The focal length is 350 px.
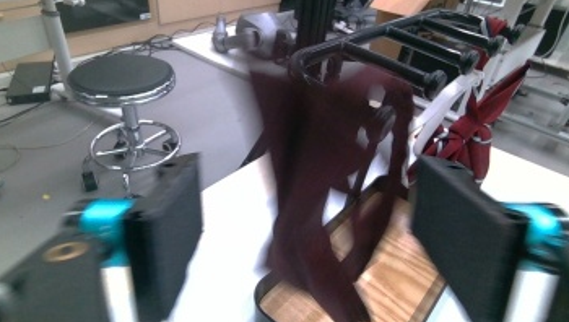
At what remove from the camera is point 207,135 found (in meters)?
1.617

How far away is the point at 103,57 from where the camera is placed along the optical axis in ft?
3.782

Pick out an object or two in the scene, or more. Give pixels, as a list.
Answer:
- dark maroon ribbon [319,204]

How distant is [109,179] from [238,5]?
84.10 inches

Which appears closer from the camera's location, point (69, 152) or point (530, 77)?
point (69, 152)

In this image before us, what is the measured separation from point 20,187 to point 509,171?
1.457 metres

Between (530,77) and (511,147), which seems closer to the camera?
(511,147)

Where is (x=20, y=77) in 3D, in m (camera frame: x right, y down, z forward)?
(-1.388, -0.440, 1.798)

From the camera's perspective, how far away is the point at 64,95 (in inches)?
68.03

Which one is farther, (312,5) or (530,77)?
(530,77)

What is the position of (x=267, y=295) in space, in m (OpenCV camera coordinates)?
(-0.013, 0.098, 0.258)

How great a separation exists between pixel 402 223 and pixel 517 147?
175.9 centimetres

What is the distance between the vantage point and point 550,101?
2195 mm

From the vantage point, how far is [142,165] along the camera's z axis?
1.293 meters

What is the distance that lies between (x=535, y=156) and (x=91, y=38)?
8.427 ft

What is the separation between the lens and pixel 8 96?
5.458 feet

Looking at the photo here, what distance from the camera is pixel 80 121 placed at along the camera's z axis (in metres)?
1.596

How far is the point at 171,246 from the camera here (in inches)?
3.42
